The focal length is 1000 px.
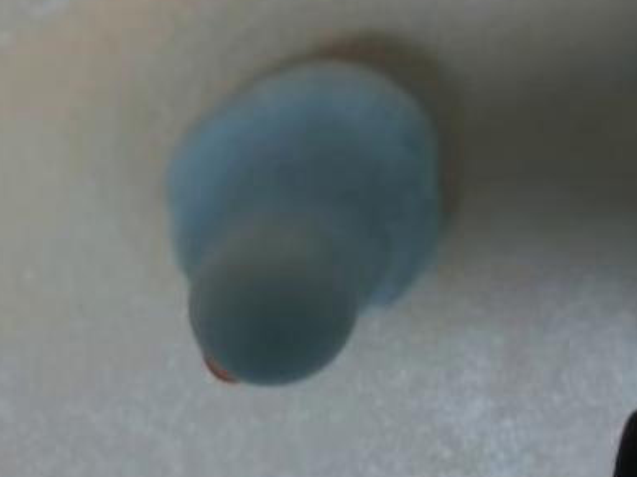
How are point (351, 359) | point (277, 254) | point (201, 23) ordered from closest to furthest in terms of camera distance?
point (277, 254)
point (201, 23)
point (351, 359)

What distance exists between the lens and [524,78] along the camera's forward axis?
0.589 ft

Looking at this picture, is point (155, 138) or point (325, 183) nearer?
point (325, 183)

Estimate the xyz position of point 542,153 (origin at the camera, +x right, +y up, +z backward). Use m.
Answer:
(0.040, 0.015, -0.185)

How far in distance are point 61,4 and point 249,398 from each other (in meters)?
0.09

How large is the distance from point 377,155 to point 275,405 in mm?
71

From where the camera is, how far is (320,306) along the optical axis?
5.88 inches

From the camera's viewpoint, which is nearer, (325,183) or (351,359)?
(325,183)

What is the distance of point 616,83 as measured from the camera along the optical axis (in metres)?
0.18

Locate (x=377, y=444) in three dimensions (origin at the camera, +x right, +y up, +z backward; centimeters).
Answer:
(1.3, -4.4, -21.6)

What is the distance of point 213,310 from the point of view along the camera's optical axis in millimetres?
149

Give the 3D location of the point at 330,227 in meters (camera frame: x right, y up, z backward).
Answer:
(0.002, 0.002, -0.155)

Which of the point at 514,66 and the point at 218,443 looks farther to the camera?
the point at 218,443

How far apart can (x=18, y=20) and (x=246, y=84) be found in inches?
1.64

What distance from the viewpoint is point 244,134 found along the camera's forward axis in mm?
163

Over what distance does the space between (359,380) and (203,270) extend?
0.07 m

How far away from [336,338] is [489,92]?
5.7cm

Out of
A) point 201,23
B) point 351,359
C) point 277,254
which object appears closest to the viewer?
point 277,254

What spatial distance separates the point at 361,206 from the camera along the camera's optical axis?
16.1 cm

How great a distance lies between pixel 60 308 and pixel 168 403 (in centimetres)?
3.1

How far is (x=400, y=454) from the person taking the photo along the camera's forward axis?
217 millimetres

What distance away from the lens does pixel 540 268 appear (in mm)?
198

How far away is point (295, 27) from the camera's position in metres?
0.18
